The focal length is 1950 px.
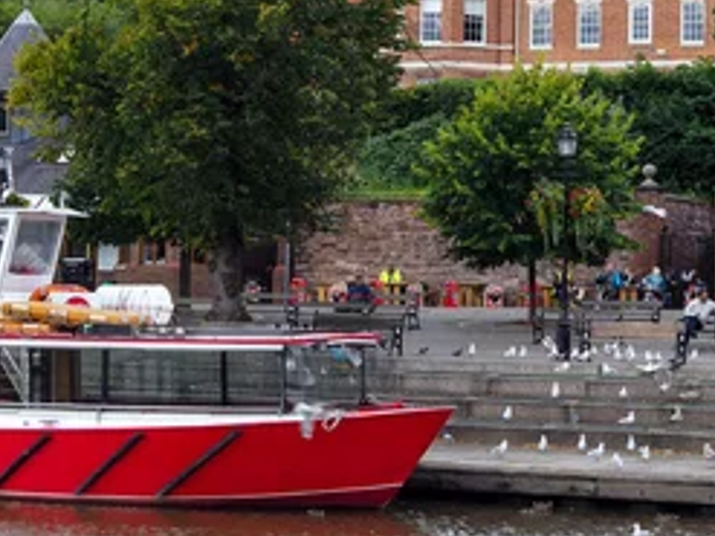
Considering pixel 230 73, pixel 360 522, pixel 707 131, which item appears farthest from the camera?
pixel 707 131

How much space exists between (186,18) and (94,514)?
1202 cm

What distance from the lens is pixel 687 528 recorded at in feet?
88.8

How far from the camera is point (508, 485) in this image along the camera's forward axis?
2900 cm

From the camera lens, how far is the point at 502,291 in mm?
57670

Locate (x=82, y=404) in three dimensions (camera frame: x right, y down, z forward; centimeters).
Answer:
(-417, 206, 2968)

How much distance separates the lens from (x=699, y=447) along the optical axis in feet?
99.1

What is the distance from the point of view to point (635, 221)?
188ft

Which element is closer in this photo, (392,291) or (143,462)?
(143,462)

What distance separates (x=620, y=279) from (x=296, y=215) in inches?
657

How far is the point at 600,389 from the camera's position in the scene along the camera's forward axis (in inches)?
1304

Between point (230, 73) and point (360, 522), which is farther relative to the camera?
point (230, 73)

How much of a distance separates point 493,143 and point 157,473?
19.8m

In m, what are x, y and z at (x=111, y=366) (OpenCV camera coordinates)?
(-3.72, 1.48, 29.49)

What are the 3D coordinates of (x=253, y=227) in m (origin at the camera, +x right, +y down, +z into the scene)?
(-2.17, -0.84, 40.54)

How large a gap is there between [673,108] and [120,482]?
123 ft

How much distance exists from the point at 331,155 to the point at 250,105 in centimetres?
287

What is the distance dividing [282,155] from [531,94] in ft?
34.8

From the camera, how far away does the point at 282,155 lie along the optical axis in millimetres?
39384

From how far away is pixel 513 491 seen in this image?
28.9m

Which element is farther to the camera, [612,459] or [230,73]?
[230,73]

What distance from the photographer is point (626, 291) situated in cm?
5388

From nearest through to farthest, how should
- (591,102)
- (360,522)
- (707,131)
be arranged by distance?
(360,522) → (591,102) → (707,131)
